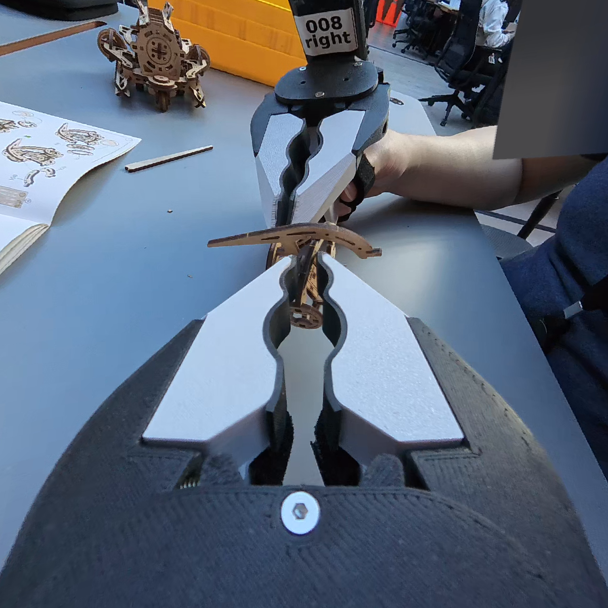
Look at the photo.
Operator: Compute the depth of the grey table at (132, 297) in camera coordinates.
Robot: 8.0 inches.
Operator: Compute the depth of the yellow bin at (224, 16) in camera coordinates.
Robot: 17.4 inches.
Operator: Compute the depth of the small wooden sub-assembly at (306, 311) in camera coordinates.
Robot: 5.9 inches.
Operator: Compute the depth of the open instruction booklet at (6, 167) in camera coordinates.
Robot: 9.0 inches.
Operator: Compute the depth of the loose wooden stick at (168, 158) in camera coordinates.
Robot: 12.0 inches.
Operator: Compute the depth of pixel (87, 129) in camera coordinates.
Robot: 12.1 inches.
